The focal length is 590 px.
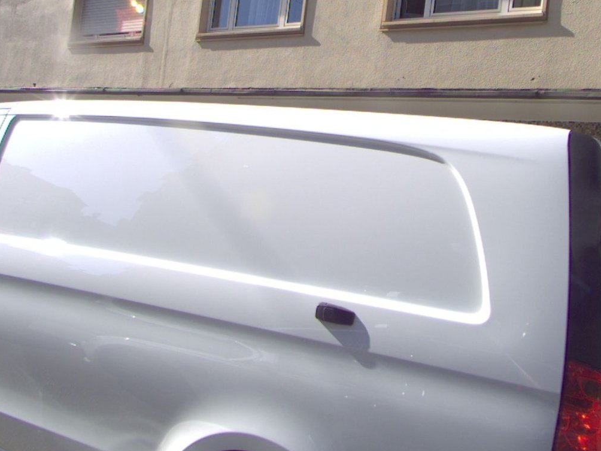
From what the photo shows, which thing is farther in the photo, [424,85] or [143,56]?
[143,56]

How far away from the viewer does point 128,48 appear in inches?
455

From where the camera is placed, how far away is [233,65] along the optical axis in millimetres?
10078

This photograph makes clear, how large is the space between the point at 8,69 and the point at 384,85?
973 cm

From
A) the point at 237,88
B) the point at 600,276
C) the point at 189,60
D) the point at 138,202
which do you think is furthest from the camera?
the point at 189,60

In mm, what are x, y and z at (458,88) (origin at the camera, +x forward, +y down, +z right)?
(7851, -1777, 2129)

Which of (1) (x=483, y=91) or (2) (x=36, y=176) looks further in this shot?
(1) (x=483, y=91)

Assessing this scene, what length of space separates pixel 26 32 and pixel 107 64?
3.01 m

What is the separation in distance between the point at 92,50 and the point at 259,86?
177 inches

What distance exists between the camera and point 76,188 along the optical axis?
2522 mm

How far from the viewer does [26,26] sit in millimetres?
13500

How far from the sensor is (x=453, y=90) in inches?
266

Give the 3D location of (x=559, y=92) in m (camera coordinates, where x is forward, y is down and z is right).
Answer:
(6.11, -1.36, 2.75)

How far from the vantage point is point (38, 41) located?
13.2 meters

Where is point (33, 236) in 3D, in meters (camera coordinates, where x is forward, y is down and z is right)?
(2.58, 0.04, -1.14)

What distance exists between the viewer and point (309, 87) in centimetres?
917

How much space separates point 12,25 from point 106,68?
3.63 m

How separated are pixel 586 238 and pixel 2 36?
50.1 ft

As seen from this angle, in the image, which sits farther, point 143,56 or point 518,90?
point 143,56

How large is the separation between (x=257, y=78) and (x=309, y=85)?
3.49ft

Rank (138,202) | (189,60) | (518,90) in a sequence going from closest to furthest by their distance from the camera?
(138,202), (518,90), (189,60)

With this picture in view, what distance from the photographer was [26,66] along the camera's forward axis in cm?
1342

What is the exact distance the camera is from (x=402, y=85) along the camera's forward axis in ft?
27.2
